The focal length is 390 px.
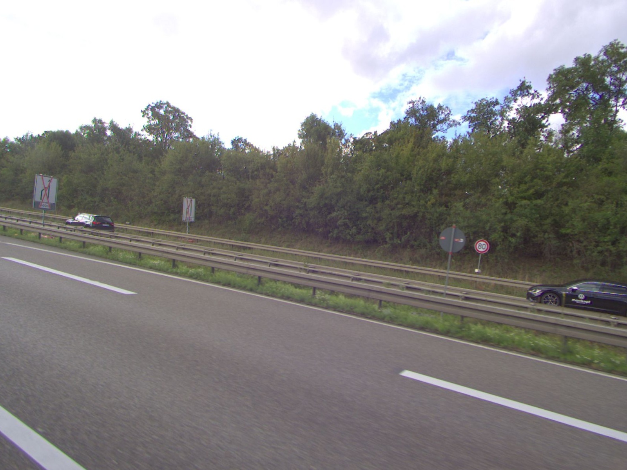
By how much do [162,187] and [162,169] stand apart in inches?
231

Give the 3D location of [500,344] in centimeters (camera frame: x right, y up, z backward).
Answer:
(388, -220, -802)

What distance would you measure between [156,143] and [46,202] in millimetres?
31542

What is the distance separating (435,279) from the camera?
22474 mm

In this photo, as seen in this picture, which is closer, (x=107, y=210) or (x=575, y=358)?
(x=575, y=358)

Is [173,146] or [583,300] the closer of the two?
[583,300]

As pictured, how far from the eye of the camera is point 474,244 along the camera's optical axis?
2428 centimetres

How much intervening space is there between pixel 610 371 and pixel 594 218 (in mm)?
18351

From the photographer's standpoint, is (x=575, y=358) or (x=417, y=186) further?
(x=417, y=186)

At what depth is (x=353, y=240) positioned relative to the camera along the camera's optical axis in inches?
1149

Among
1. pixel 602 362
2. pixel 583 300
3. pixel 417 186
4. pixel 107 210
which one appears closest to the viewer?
pixel 602 362

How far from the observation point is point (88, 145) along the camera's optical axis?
187 feet

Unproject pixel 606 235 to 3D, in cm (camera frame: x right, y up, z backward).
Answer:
(1620, -6, -2154)

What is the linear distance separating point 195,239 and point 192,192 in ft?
19.9

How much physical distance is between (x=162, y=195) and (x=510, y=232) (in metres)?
31.3

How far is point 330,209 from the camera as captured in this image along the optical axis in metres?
29.8

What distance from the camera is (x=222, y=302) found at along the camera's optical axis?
865cm

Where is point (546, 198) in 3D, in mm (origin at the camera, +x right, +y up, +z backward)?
(14077, 2129, -23605)

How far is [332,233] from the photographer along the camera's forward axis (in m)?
29.1

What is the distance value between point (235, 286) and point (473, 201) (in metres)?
19.8

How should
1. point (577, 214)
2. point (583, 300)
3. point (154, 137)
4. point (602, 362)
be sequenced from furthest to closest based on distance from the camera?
point (154, 137)
point (577, 214)
point (583, 300)
point (602, 362)

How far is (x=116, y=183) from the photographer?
44.8 meters

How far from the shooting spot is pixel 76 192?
48.4 meters
